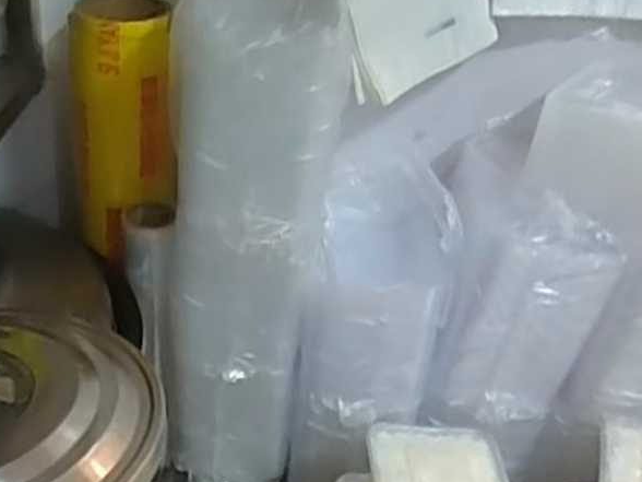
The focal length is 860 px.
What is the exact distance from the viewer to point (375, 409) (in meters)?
0.787

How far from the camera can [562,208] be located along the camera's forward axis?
699mm

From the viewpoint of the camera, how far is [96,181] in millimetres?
787

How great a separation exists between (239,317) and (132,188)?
0.166 meters

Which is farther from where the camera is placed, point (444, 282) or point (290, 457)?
point (290, 457)

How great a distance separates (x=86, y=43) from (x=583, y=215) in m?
0.426

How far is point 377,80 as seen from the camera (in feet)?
2.370

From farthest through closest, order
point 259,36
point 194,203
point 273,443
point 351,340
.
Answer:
point 273,443, point 351,340, point 194,203, point 259,36

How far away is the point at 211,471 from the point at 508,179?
0.398 metres

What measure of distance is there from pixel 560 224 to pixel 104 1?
41.9 cm

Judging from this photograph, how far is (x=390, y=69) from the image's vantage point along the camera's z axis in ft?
2.409

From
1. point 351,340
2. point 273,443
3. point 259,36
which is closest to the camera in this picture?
point 259,36

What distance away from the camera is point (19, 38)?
775 mm

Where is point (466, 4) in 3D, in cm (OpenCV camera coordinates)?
(11.6, -19.0, 73.5)

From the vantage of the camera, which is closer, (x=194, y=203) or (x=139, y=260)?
(x=194, y=203)

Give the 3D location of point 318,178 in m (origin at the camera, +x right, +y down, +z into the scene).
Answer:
(-0.003, -0.048, 0.684)

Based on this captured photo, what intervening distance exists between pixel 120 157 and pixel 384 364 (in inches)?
11.93

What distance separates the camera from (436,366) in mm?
779

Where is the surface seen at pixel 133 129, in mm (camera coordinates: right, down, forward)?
(-166, -99, 764)

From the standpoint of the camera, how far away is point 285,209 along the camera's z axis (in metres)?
0.682

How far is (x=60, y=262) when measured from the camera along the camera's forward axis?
74.5 cm

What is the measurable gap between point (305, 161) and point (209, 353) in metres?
0.204
